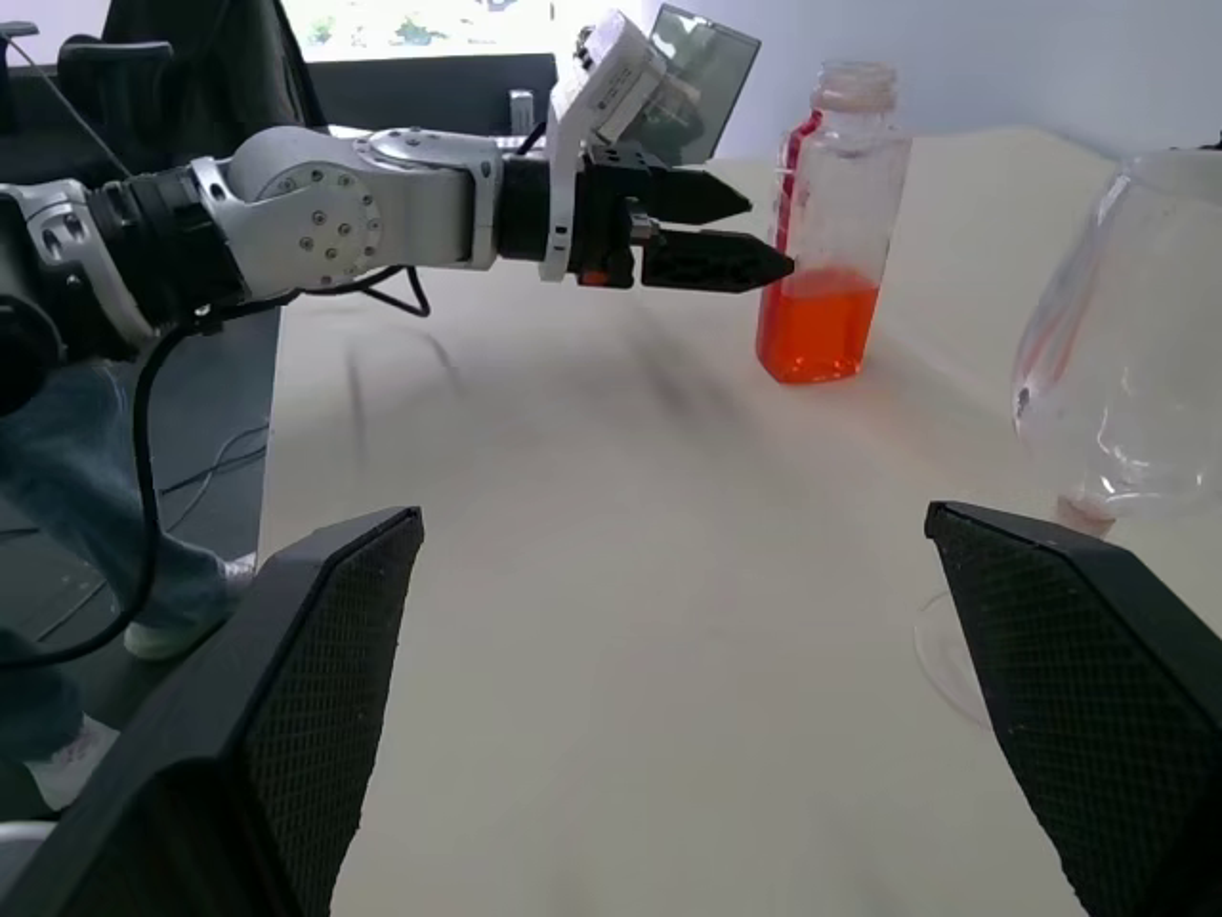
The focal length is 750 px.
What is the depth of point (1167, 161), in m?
0.169
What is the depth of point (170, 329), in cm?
33.3
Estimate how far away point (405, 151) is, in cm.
33.8
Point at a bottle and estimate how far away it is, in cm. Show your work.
Pixel: (816, 314)
Endpoints: (797, 382), (870, 63)
Size in pixels = sqrt((870 - 797)**2 + (382 - 63)**2) = 327 px
True size ~ 15.8 cm
Distance from the camera = focal length * true size / size in pixels = 750 * 15.8 / 327 = 36.2 cm
